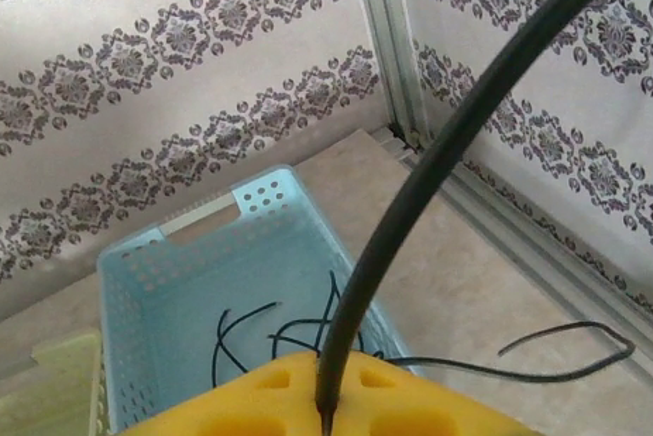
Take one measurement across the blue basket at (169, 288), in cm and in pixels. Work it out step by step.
Physical size ~ 15.0 cm
Opposite edges: (172, 219), (238, 360)
Size in the image = sqrt((238 - 172)**2 + (360 - 219)**2) = 156 px
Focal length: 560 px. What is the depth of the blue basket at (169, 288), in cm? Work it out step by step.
Depth = focal length * physical size / size in the image = 560 * 15.0 / 156 = 53.8 cm
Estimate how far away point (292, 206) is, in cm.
58.1
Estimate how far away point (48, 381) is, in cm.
47.6
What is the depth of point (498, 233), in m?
0.547
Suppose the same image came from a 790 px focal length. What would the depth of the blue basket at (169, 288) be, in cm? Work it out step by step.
Depth = focal length * physical size / size in the image = 790 * 15.0 / 156 = 76.0 cm
